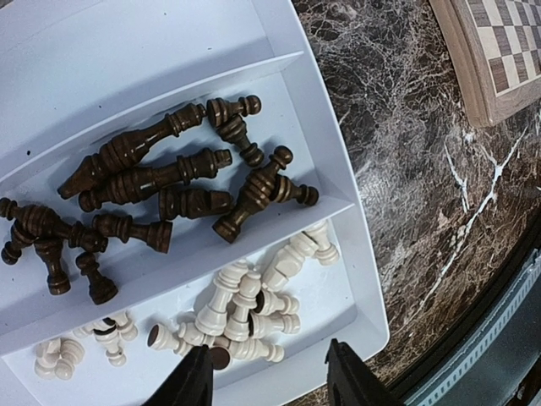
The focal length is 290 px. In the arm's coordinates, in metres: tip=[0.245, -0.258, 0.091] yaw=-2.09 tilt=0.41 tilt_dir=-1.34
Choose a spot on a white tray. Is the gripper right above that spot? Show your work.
White tray: pixel (89, 68)
Where the gripper would land: (234, 288)
Gap right in the picture ≈ -0.075 m
Gap up in the picture ≈ 0.123 m
Picture right, in the arm's axes = (cos(yaw), sin(yaw)) = (cos(-2.09), sin(-2.09)) = (-0.496, -0.868)
Picture up, in the arm's axes = (-sin(yaw), cos(yaw)) = (0.868, -0.496)
Move = gap right × picture right + gap up × picture up = -0.075 × (-0.496, -0.868) + 0.123 × (0.868, -0.496) = (0.144, 0.004) m
New position = tip + move = (0.245, -0.258) + (0.144, 0.004) = (0.389, -0.254) m
Distance to move = √(0.144² + 0.004²) = 0.144 m
Lined up (within 0.02 m)? 0.144 ≥ 0.02, so no
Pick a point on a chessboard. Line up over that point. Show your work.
Chessboard: pixel (489, 67)
Where the gripper would land: (234, 288)
Gap right in the picture ≈ 0.214 m
Gap up in the picture ≈ 0.151 m
Picture right, in the arm's axes = (cos(yaw), sin(yaw)) = (cos(-2.09), sin(-2.09)) = (-0.496, -0.868)
Picture up, in the arm's axes = (-sin(yaw), cos(yaw)) = (0.868, -0.496)
Move = gap right × picture right + gap up × picture up = 0.214 × (-0.496, -0.868) + 0.151 × (0.868, -0.496) = (0.025, -0.261) m
New position = tip + move = (0.245, -0.258) + (0.025, -0.261) = (0.270, -0.519) m
Distance to move = √(0.025² + (-0.261)²) = 0.262 m
Lined up already (within 0.02 m)? 0.262 ≥ 0.02, so no
